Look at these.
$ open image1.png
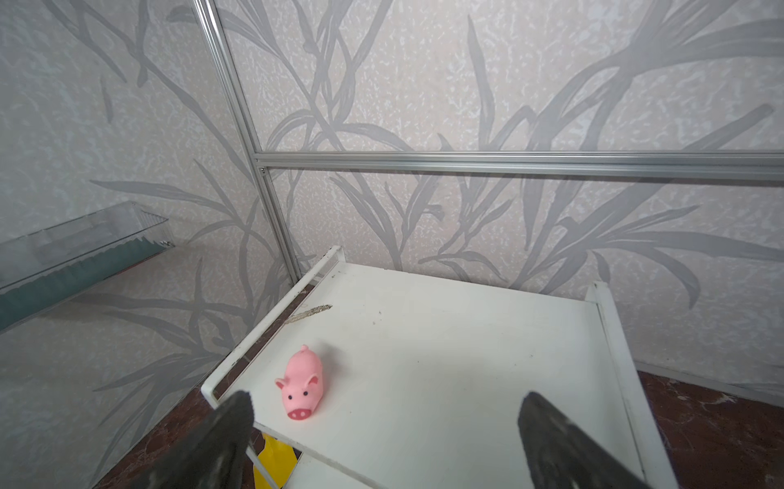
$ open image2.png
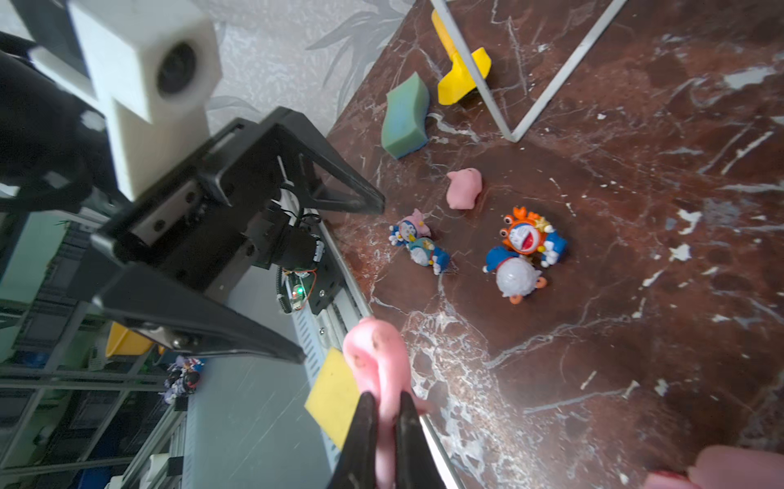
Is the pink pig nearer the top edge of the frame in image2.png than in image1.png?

Yes.

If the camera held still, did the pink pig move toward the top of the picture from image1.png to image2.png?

Yes.

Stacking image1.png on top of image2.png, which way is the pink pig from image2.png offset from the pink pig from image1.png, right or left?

Right.

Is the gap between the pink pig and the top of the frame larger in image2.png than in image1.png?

No.

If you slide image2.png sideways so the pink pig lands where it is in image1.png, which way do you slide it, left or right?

Left.

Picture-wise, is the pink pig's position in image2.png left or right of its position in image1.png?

Right.

